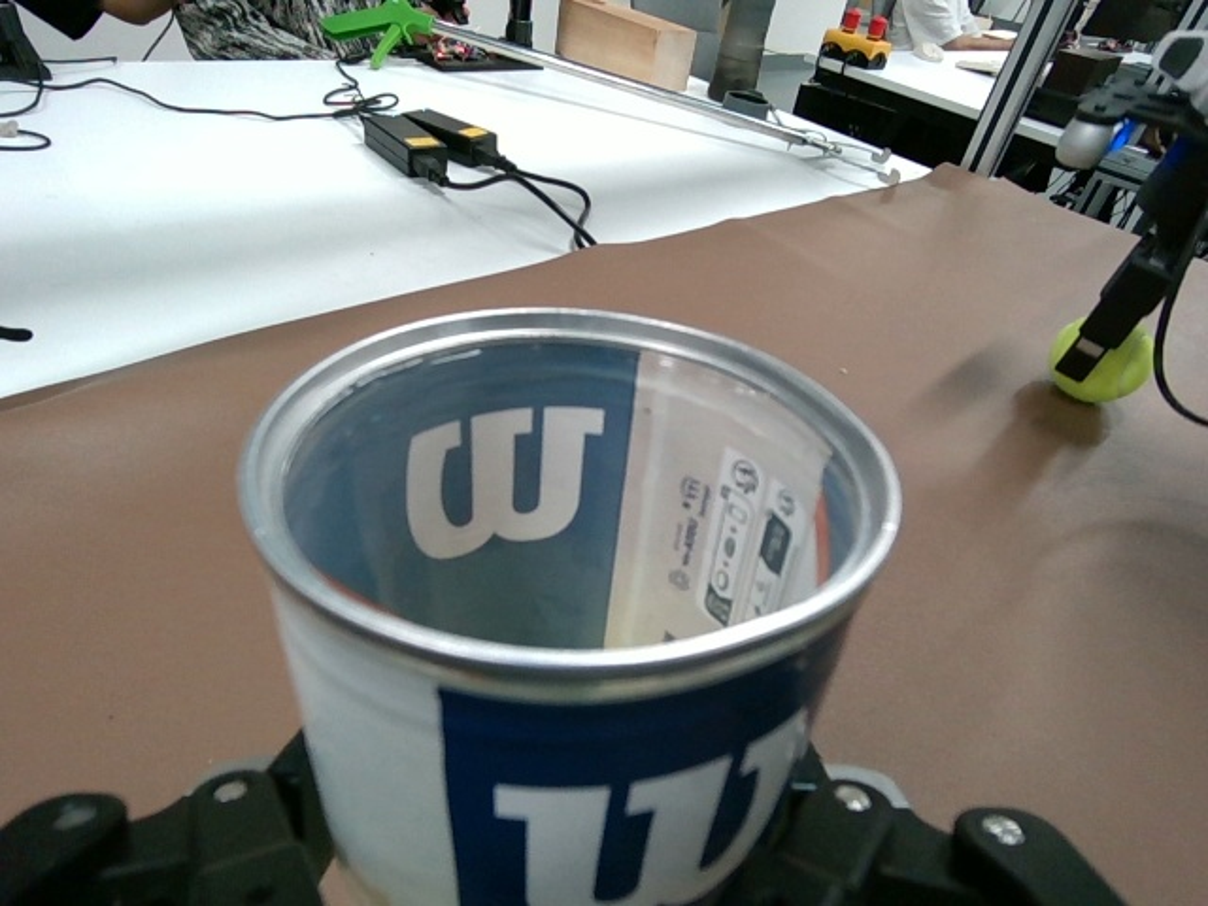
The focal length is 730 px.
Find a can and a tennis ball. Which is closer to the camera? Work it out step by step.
Can: pixel (572, 546), depth ≈ 14.8 cm
Tennis ball: pixel (1125, 367), depth ≈ 51.8 cm
Depths: 14.8 < 51.8
Closer to the camera: can
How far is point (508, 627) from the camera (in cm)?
15.2
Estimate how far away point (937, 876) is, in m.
0.092
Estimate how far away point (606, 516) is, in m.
0.145
